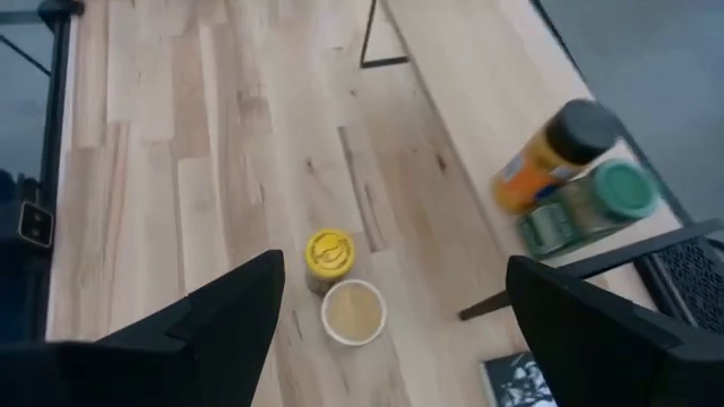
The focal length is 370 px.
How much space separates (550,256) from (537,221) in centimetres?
3.1

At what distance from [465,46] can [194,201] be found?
384mm

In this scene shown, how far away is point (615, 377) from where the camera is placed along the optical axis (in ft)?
0.222

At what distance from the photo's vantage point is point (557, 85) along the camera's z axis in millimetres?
424

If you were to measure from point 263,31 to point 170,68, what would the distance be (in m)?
0.158

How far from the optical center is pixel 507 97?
40.6 cm

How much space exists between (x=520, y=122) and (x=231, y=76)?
418 millimetres

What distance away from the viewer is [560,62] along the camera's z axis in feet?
1.445

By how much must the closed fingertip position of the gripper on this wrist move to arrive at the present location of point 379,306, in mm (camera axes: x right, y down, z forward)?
(4, 72, 222)

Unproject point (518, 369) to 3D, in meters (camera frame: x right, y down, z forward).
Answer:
(0.175, 0.184, 0.413)

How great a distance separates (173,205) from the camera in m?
0.461

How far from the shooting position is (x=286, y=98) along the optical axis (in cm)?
55.0

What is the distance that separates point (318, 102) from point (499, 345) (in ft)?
1.361

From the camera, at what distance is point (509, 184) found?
12.76 inches

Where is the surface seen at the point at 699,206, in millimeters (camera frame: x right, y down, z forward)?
(1380, 0, 1495)

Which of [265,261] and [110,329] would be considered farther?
[110,329]

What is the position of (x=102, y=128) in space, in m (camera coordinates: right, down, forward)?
(-0.355, -0.106, 0.494)

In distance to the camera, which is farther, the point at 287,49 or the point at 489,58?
the point at 287,49

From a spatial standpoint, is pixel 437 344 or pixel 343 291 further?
pixel 437 344

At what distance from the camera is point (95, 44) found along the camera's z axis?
55.0cm

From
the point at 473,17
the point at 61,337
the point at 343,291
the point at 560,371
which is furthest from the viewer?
the point at 473,17

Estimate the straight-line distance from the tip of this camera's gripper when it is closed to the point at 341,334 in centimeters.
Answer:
23.0

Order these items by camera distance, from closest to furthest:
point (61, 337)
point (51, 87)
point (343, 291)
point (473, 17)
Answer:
point (343, 291)
point (61, 337)
point (473, 17)
point (51, 87)

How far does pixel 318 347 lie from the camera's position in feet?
1.357

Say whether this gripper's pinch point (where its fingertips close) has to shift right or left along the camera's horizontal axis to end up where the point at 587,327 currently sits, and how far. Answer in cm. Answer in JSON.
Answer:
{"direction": "right", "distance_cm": 3.5}

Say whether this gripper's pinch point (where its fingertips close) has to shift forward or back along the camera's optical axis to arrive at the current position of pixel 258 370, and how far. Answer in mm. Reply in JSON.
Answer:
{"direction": "back", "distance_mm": 21}

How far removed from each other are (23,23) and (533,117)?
0.785m
